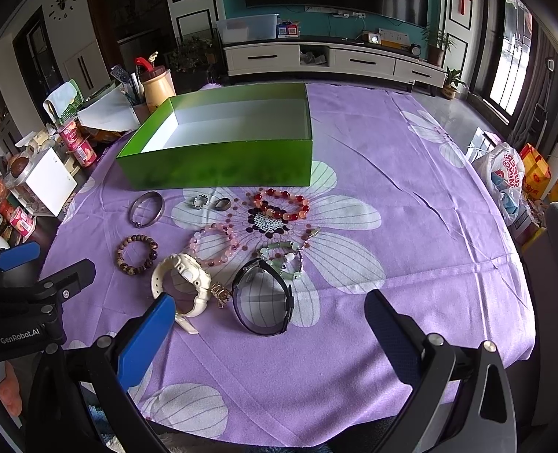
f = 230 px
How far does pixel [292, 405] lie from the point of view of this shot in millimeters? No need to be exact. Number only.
150

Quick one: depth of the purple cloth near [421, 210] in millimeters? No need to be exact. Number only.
267

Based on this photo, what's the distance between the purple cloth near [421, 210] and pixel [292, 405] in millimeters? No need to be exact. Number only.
281

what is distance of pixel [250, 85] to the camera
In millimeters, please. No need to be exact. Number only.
358

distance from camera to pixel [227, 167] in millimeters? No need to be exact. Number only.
273

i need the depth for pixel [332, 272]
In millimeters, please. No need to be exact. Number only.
227

